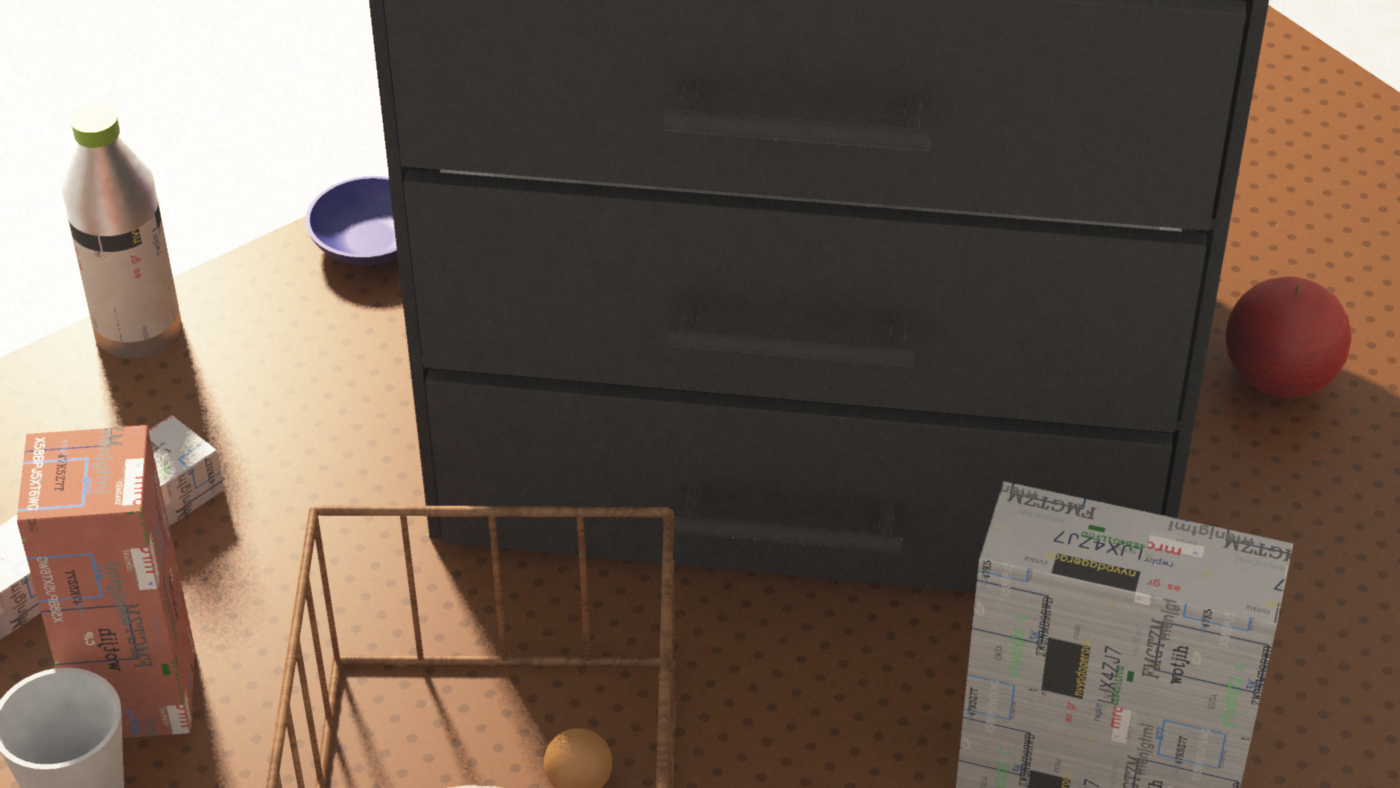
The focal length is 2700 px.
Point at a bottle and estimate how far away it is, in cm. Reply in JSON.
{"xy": [119, 239], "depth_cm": 176.3}
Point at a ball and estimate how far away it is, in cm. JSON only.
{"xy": [578, 760], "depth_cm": 154.8}
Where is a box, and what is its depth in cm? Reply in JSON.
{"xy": [109, 570], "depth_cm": 150.2}
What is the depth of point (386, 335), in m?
1.852
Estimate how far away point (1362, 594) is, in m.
1.682
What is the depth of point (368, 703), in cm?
162.5
